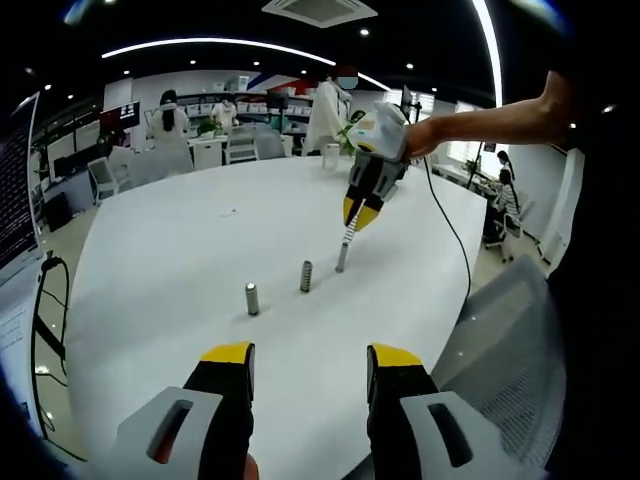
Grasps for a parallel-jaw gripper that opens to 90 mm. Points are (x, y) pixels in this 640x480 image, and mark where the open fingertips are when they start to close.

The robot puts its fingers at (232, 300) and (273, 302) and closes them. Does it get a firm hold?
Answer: Yes

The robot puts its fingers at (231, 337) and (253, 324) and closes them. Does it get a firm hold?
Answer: No

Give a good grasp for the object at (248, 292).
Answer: [[233, 300], [272, 303]]

